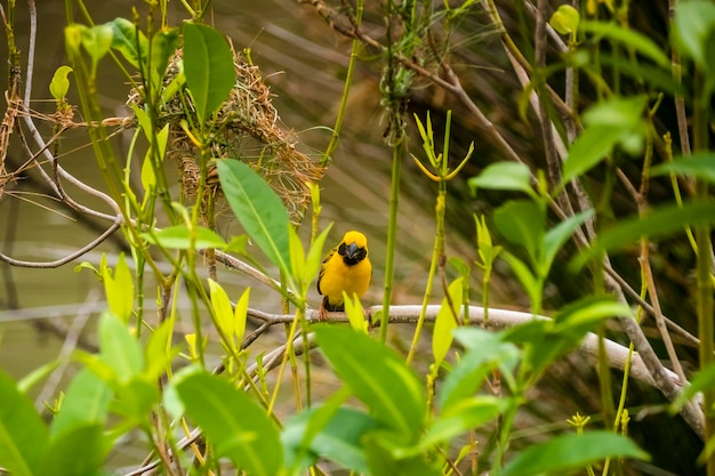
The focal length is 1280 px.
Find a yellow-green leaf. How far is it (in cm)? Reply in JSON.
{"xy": [447, 321], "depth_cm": 135.5}
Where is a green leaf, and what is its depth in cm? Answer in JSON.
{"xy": [257, 210], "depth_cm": 123.6}
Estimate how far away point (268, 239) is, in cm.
123.1
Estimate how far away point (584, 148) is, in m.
1.01
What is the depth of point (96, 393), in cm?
105.6
